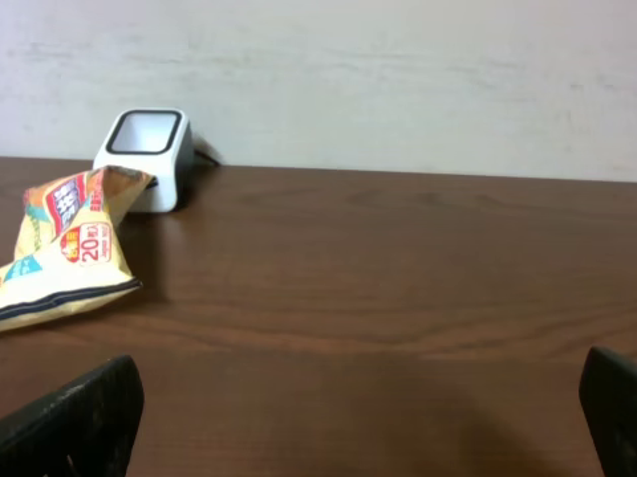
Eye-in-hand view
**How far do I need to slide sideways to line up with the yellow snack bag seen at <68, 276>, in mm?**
205 mm to the left

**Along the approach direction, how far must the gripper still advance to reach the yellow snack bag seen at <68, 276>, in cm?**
19.1 cm

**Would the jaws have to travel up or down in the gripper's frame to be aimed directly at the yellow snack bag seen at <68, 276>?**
down

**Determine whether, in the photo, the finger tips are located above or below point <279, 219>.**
below

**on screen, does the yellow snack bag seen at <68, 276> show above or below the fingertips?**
above

